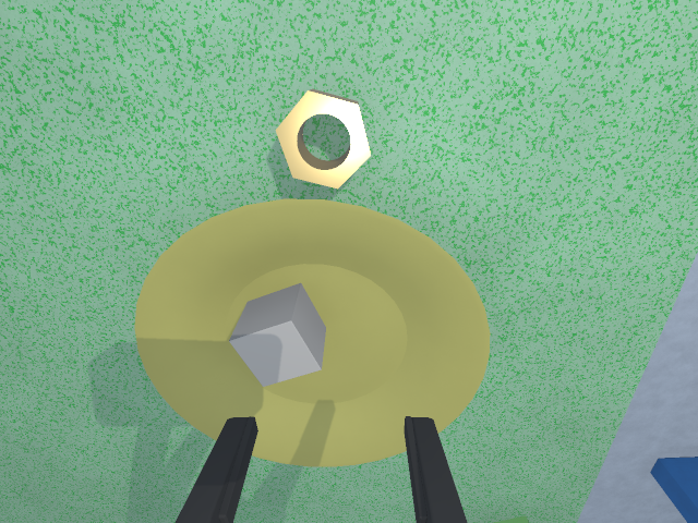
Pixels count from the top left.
1. Depth to the plate near [364, 304], please.
Options: 2.3 inches | 3.4 inches | 4.9 inches | 7.1 inches
7.1 inches
2. Using depth, how far is the plate near [364, 304] from the block near [280, 336]?
Options: 2.0 inches | 0.9 inches
2.0 inches
3. Guess how far the nut near [304, 158] is from the lens.
Options: 14.8 inches | 8.9 inches | 5.3 inches
5.3 inches
4. For the log: distance between the spot at pixel [603, 9] and the nut near [304, 158]?
Options: 2.9 inches | 1.1 inches | 4.7 inches | 1.7 inches
4.7 inches
5. What's the camera's distance to the spot at pixel [497, 99]?
Options: 5.4 inches | 9.2 inches | 15.5 inches | 26.2 inches
5.4 inches
6. Given the spot at pixel [603, 9] and the spot at pixel [682, 404], return the one farther from the camera.
Options: the spot at pixel [682, 404] | the spot at pixel [603, 9]
the spot at pixel [682, 404]
